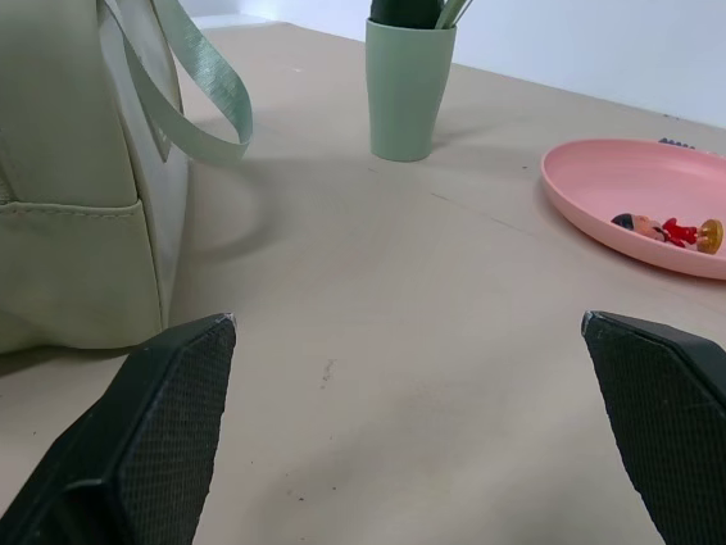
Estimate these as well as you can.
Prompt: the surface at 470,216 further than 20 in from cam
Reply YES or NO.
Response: NO

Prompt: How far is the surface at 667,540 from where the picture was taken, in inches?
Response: about 3.0 in

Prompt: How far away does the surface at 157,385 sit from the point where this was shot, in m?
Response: about 0.068 m

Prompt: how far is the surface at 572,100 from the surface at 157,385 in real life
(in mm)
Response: about 654 mm

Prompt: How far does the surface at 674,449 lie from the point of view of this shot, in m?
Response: about 0.073 m

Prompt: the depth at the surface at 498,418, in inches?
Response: about 8.0 in

